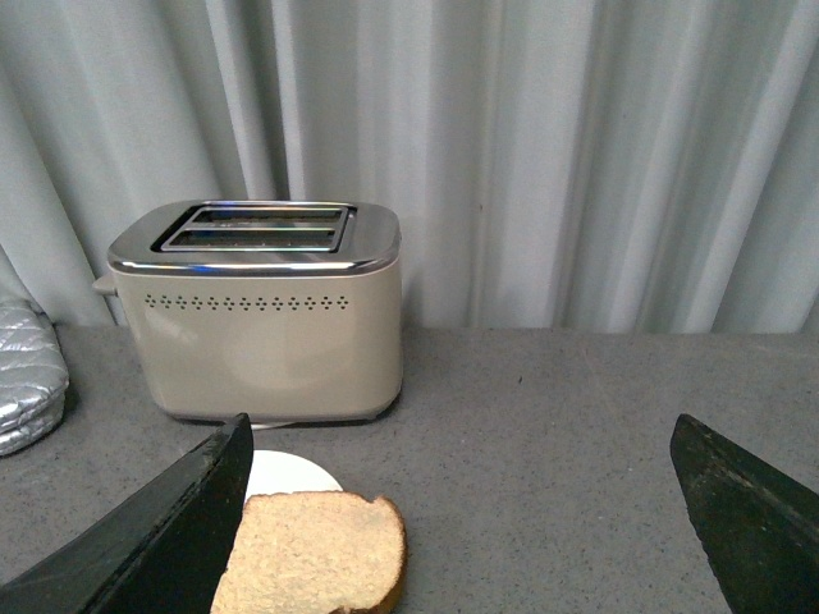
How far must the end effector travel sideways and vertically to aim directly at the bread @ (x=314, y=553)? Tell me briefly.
Approximately 77 mm left and 259 mm down.

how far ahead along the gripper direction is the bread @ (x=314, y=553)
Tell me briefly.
Approximately 151 mm.

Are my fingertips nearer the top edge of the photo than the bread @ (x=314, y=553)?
Yes.

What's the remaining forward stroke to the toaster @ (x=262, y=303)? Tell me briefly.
Approx. 291 mm.

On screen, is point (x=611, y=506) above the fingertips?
No.

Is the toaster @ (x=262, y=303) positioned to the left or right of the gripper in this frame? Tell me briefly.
The toaster @ (x=262, y=303)? left.

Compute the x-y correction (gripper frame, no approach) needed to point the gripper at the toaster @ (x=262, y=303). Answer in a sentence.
Move the gripper 130 mm left and 134 mm down.

